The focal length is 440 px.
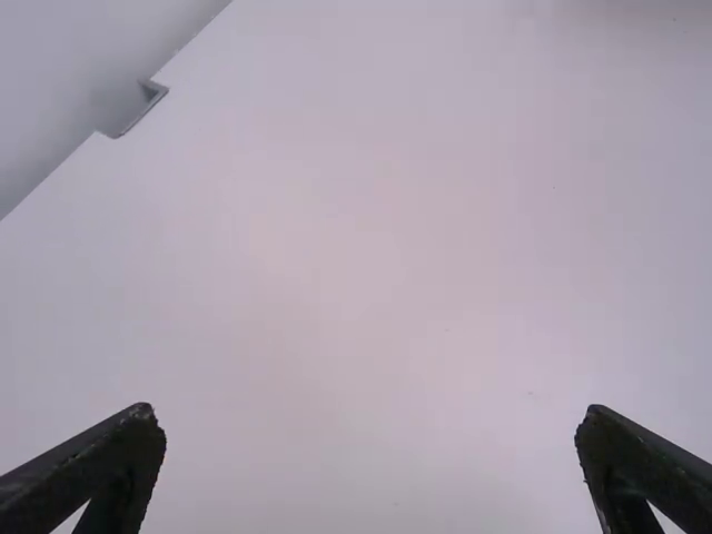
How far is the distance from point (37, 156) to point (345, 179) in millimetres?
277

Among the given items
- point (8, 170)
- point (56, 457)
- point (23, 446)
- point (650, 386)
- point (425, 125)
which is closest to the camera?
point (56, 457)

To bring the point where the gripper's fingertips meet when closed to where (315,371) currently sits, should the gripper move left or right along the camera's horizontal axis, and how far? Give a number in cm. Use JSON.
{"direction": "left", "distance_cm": 2.9}

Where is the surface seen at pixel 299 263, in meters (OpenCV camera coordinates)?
(-0.043, -0.005, 0.284)

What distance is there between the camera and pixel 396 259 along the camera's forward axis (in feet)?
0.899

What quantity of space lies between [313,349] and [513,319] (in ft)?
0.382

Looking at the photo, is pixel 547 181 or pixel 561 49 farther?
pixel 561 49

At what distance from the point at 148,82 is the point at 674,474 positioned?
456 mm

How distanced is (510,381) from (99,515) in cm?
19.8

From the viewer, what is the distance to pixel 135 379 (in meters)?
0.263

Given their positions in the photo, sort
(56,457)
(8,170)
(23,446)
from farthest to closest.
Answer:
(8,170)
(23,446)
(56,457)

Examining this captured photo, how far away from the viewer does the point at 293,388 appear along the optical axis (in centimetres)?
24.7

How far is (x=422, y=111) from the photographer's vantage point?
1.075 feet

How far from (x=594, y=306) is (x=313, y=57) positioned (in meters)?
0.301

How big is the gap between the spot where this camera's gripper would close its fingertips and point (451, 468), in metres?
0.145

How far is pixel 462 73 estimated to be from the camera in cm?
34.0

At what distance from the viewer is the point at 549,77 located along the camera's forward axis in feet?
1.066

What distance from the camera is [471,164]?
0.299m

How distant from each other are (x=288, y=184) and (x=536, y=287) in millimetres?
183

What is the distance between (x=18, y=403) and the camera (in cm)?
26.8

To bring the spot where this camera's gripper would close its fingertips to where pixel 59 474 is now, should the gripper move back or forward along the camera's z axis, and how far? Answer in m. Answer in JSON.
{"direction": "back", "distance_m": 0.030}

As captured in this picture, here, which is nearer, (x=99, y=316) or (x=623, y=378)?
(x=623, y=378)

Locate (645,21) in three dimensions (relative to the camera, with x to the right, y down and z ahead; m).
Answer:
(0.219, -0.195, 0.337)

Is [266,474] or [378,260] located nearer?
[266,474]

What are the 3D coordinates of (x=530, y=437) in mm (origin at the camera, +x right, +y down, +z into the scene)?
(83, 84, 218)

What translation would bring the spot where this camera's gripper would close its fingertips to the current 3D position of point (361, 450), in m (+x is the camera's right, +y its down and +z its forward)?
(-0.003, 0.059, 0.132)

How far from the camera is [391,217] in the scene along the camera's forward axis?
28.9cm
